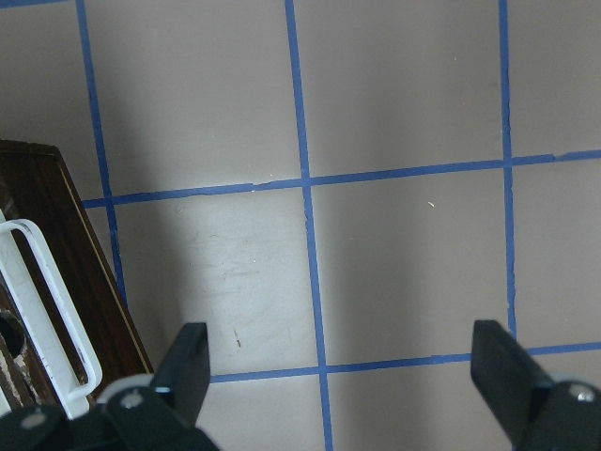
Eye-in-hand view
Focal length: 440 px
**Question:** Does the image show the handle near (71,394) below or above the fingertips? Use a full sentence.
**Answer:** The handle near (71,394) appears below the fingertips in the image.

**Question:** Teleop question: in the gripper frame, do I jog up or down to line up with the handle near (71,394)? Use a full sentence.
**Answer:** In gripper coordinates, the vertical direction toward the handle near (71,394) is down.

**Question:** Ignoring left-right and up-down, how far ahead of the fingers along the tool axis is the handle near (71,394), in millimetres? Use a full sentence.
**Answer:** The fingertips would come level with the handle near (71,394) after a forward move of 187 mm.

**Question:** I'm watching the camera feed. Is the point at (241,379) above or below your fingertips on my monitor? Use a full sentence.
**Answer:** The point at (241,379) appears below the fingertips in the image.

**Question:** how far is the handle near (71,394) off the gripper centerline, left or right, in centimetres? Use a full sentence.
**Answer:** Centering the tool tip on the handle near (71,394) calls for a sideways translation of 22.0 cm left.

